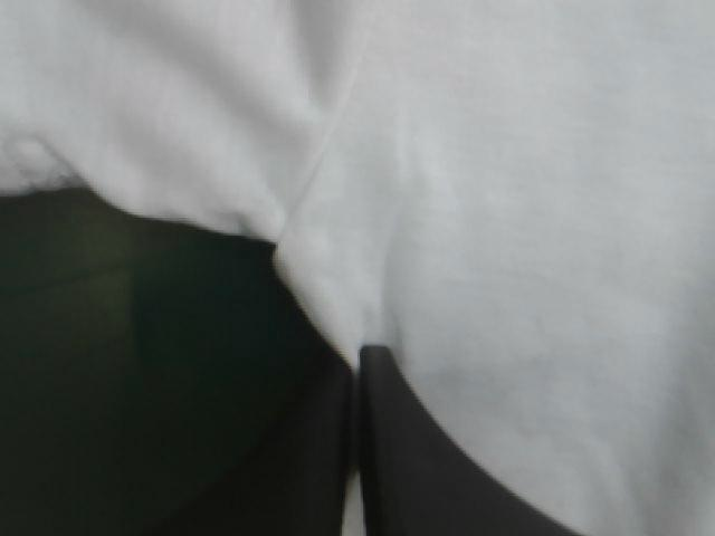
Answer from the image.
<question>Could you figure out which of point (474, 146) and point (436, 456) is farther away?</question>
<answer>Point (474, 146).</answer>
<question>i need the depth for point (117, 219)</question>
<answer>116 millimeters from the camera.</answer>
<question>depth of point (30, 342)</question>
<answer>Depth: 122 millimeters.</answer>
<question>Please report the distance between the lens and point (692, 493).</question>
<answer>Roughly 123 millimeters from the viewpoint.</answer>
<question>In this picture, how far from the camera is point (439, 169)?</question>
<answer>It's 113 millimeters away.</answer>
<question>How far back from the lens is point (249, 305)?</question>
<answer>It's about 120 millimeters away.</answer>
